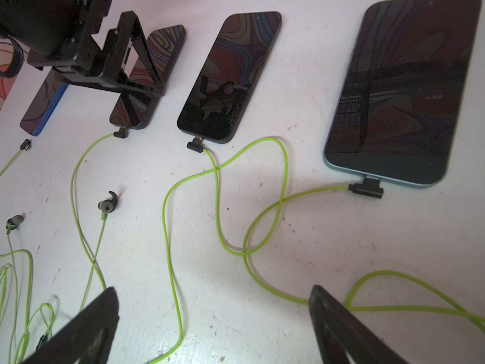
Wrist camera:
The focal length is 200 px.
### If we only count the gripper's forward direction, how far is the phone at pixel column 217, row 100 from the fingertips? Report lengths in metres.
0.173 metres

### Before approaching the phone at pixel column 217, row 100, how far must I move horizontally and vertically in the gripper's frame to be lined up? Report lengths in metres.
0.001 metres to the right, 0.063 metres up

